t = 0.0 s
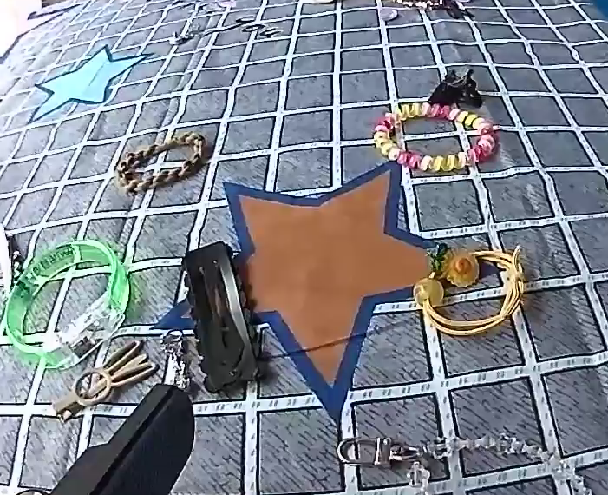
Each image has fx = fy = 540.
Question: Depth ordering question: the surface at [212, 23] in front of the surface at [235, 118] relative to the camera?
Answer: nope

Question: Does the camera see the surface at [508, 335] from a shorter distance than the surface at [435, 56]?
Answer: yep

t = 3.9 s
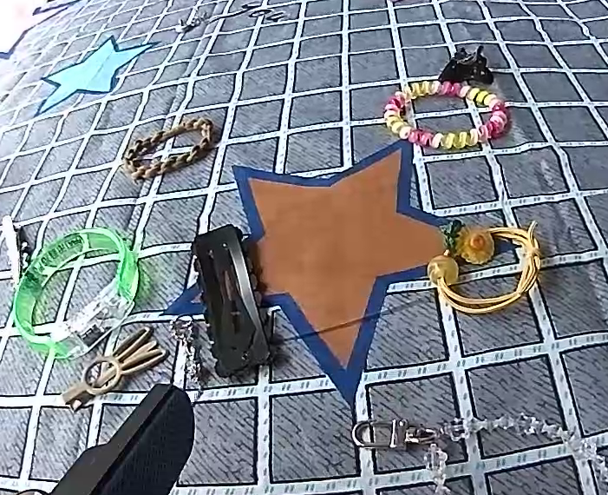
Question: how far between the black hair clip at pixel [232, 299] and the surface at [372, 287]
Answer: approximately 6.4cm

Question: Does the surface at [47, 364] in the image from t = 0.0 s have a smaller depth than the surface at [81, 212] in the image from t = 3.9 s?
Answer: yep

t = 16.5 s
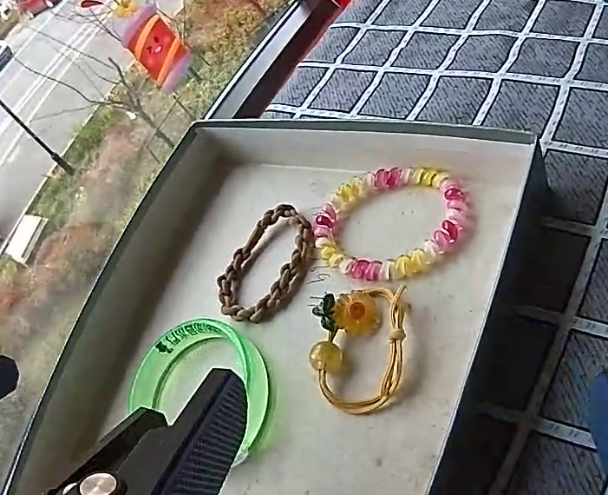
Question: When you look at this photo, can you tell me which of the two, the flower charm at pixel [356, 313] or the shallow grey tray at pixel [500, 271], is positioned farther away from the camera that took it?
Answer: the flower charm

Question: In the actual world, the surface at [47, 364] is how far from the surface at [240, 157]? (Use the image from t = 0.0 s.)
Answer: approximately 17.0cm

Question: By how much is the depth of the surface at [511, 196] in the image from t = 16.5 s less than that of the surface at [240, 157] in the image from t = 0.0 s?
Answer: 10.8cm

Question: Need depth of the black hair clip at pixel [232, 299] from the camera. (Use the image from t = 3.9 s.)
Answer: approximately 24.3cm

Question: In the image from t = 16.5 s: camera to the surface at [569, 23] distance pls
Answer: approximately 27.3cm

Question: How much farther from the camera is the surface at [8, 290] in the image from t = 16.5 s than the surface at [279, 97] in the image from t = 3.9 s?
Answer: 49.6cm

